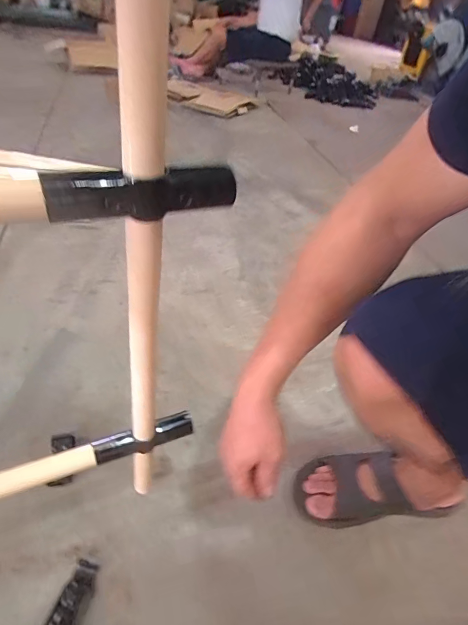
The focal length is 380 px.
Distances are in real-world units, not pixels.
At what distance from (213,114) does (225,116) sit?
7.3 centimetres

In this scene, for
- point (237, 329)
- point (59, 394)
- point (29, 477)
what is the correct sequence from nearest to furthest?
1. point (29, 477)
2. point (59, 394)
3. point (237, 329)

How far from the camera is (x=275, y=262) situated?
1146 millimetres

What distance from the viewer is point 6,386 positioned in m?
0.75

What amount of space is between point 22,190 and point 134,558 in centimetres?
51.5

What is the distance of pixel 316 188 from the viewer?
1598mm

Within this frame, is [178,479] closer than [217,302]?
Yes

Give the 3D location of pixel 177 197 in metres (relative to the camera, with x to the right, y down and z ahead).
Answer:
(-0.039, -0.080, 0.269)

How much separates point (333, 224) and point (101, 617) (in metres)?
0.56

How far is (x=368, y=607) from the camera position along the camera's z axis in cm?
50.9

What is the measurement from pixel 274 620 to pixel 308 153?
178.7 centimetres

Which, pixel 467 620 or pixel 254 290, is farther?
pixel 254 290

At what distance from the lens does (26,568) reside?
50.5 centimetres

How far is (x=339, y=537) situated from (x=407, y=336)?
383 mm

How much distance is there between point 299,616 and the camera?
493 millimetres

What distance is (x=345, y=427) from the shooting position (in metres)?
0.72

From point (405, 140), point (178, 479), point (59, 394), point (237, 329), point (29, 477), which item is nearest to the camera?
point (405, 140)

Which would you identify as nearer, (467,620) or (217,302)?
(467,620)

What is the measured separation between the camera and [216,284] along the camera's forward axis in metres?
1.00

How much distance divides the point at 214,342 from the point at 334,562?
482mm

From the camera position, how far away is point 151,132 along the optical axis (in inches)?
9.66

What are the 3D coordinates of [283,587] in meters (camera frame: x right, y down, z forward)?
(0.070, 0.386, 0.519)

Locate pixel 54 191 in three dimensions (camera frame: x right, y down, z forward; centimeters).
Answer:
(-11.3, -7.6, 24.4)
